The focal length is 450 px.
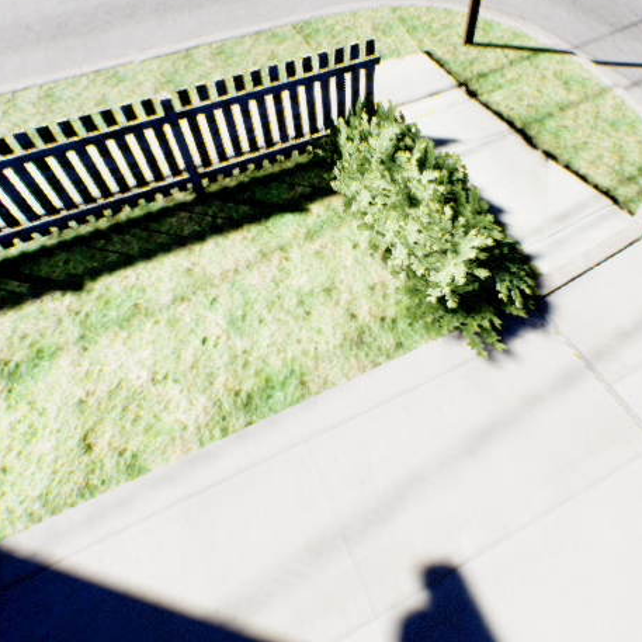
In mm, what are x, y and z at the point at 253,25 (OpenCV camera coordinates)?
(-1229, -5409, 7737)

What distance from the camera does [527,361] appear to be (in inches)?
157

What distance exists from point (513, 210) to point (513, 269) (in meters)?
1.18

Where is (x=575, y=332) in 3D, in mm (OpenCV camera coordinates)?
(2373, 90, 4093)

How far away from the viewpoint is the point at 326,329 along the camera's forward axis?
4336 mm

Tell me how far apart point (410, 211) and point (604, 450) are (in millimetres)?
2659

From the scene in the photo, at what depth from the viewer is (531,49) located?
21.4 ft

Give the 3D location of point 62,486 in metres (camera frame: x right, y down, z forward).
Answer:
(-2.00, 1.26, 3.80)

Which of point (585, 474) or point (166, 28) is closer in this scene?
point (585, 474)

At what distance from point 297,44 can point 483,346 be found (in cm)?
599

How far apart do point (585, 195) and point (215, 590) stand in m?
5.16

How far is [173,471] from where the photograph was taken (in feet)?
12.4

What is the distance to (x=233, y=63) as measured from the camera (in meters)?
6.85

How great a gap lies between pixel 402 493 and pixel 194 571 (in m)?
1.56

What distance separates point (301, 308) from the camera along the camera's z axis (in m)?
4.48

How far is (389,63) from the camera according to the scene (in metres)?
6.57

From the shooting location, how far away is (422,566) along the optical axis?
3.30 metres

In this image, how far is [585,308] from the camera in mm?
4203

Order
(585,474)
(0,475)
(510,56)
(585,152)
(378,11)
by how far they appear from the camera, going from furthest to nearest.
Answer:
(378,11) > (510,56) > (585,152) > (0,475) > (585,474)

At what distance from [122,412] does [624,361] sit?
173 inches

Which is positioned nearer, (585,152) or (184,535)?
(184,535)

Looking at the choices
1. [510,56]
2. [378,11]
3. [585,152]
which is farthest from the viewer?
[378,11]

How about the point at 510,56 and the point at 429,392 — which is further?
the point at 510,56
